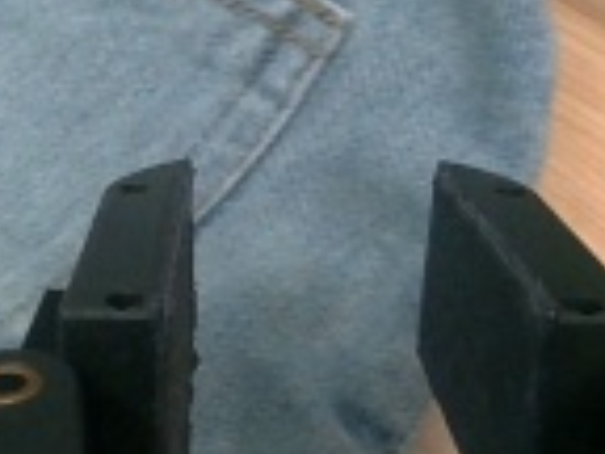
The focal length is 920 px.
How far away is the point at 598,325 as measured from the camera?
2.94 inches

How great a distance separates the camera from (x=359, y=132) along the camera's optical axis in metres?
0.141

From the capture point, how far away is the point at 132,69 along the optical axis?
0.150 m

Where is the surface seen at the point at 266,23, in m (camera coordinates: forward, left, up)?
(0.150, 0.006, 0.034)

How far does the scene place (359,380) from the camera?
0.124 metres

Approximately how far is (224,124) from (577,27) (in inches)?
4.00

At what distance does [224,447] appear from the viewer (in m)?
0.113

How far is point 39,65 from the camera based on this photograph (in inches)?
5.89

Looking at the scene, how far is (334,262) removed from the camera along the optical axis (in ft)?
0.439

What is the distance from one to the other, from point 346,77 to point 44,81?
0.164 feet

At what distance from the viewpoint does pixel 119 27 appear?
0.153 metres

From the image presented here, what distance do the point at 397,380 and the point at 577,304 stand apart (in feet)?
0.175

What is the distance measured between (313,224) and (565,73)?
0.090 m

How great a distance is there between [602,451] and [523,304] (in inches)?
0.55

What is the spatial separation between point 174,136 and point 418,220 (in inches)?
1.58

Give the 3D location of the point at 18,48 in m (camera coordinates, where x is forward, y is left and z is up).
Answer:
(0.151, 0.048, 0.030)

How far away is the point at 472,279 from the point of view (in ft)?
0.290

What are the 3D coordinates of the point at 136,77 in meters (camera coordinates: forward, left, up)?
(0.149, 0.028, 0.025)
